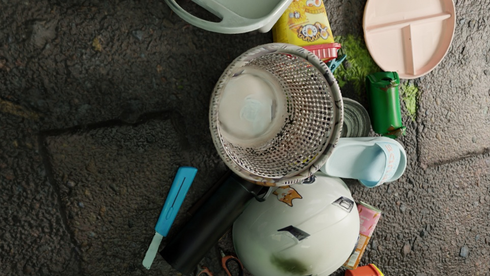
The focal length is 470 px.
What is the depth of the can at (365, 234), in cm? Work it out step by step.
Opposite edges: (368, 204), (354, 269)
Actual span ≈ 14.9 cm
Apparent span = √((368 − 354)² + (269 − 204)²) = 66 px
Depth = focal length × actual span ÷ apparent span = 470 × 14.9 ÷ 66 = 106.1 cm
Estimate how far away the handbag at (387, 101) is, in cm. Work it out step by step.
Opposite edges: (381, 71), (389, 137)
Actual span ≈ 13.6 cm
Apparent span = √((389 − 381)² + (137 − 71)²) = 66 px
Depth = focal length × actual span ÷ apparent span = 470 × 13.6 ÷ 66 = 96.8 cm
